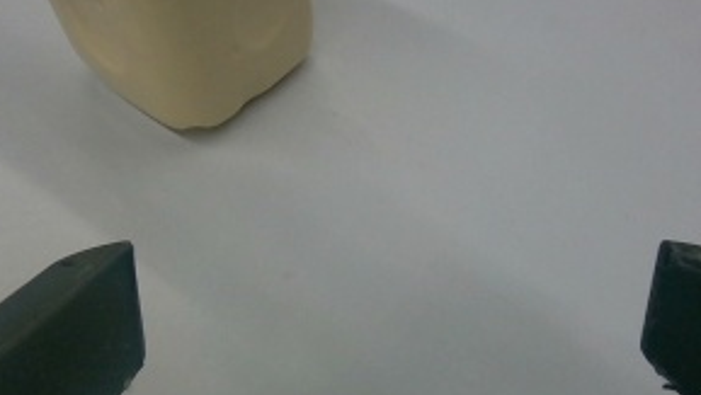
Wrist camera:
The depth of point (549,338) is 0.175m.
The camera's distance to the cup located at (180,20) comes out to 0.168m.
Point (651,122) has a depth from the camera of 0.236m.
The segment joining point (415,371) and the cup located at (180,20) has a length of 0.134m.
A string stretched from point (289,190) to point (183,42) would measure 0.065m.
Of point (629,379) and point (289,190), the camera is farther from point (289,190).
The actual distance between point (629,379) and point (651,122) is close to 0.122m.
